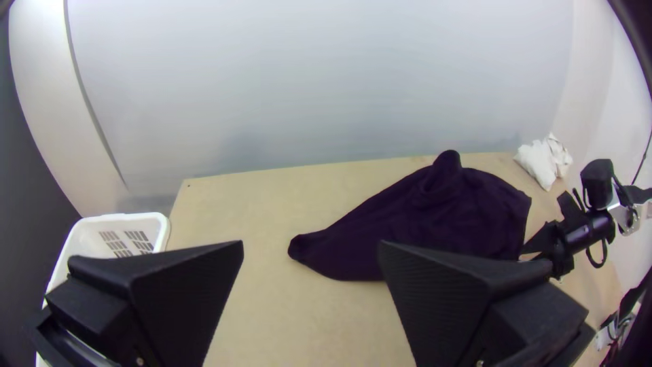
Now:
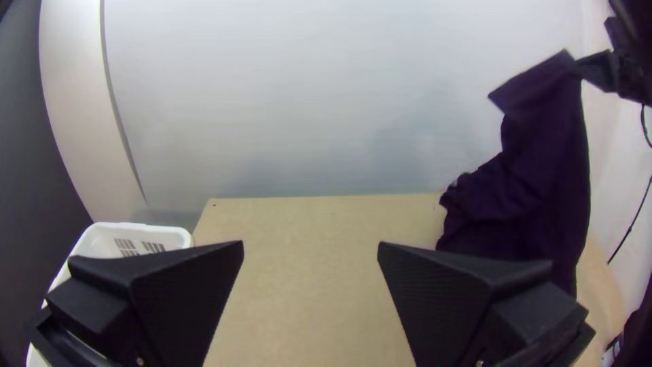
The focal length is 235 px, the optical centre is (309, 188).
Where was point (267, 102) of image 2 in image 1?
[234, 76]
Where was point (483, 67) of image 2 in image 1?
[463, 29]
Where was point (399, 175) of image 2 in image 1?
[377, 141]
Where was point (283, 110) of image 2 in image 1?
[251, 82]
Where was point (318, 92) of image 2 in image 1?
[286, 61]
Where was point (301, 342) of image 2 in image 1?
[277, 321]
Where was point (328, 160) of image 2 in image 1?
[302, 130]
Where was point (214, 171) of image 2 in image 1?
[188, 151]
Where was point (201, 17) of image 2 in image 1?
out of view
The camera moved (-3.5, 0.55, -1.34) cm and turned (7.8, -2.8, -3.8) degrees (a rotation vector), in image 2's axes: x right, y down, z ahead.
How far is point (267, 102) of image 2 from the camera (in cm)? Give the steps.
Same point in image 1: (234, 76)
Lens distortion: too large to triangulate
Depth ~ 56.1 cm
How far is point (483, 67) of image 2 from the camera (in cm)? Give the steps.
Same point in image 1: (463, 29)
Lens distortion: too large to triangulate
Depth ~ 46.9 cm
